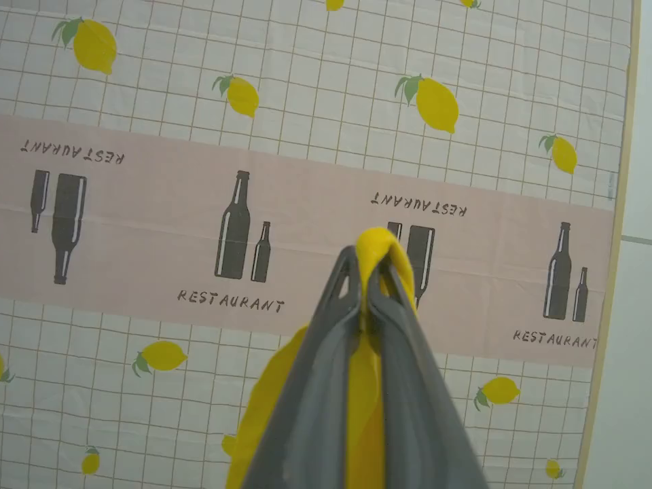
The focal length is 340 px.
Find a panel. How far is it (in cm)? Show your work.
Location: (187, 204)
Edges: (245, 329), (271, 155)
Size in pixels = √((271 − 245)² + (329 − 155)²) = 176 px
True size ≈ 29.3 cm
Distance from the camera = focal length × true size ÷ size in pixels = 340 × 29.3 ÷ 176 = 56.6 cm
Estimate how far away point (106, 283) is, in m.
0.536
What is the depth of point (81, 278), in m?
0.533
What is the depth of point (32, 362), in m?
0.525
